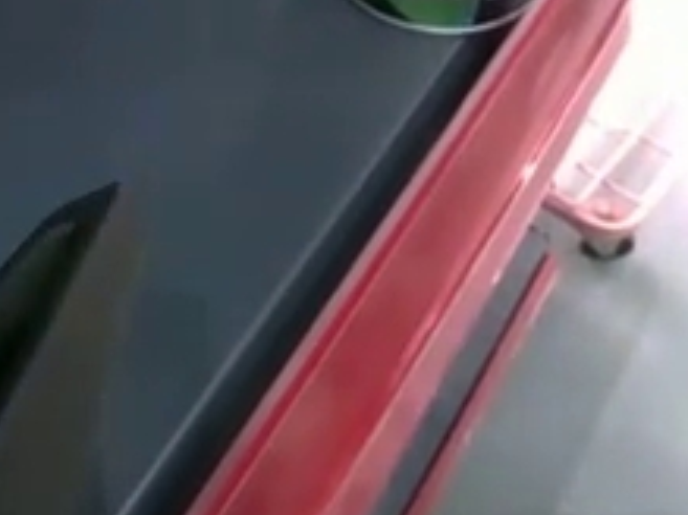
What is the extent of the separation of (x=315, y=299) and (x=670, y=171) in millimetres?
1304

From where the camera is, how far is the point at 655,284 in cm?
135.6

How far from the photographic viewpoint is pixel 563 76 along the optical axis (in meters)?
0.29

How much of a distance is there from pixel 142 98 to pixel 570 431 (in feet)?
3.46

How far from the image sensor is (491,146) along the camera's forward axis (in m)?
0.26

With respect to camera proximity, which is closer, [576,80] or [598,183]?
[576,80]

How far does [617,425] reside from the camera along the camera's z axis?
1.24m

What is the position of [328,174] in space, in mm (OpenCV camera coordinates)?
(-3, -19, 244)

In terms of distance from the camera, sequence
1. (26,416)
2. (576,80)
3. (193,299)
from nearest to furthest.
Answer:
(26,416)
(193,299)
(576,80)

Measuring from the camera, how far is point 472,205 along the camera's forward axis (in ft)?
0.85

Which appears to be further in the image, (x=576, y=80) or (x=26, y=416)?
(x=576, y=80)

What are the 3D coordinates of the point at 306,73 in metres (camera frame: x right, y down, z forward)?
(-0.009, -0.045, 0.259)

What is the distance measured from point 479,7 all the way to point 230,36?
0.208 ft

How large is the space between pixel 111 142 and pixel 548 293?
3.667 ft

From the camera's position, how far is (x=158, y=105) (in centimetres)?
25.2

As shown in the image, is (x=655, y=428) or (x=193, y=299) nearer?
(x=193, y=299)

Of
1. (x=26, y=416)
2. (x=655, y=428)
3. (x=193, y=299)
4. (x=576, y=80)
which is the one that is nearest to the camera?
(x=26, y=416)

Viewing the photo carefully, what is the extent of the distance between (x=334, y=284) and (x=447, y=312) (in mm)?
36

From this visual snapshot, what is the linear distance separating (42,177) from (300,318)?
66 mm

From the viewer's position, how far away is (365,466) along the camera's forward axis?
236mm

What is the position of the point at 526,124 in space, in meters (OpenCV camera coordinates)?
(0.049, -0.036, 0.277)

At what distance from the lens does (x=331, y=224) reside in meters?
0.24

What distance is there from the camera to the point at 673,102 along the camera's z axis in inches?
59.30
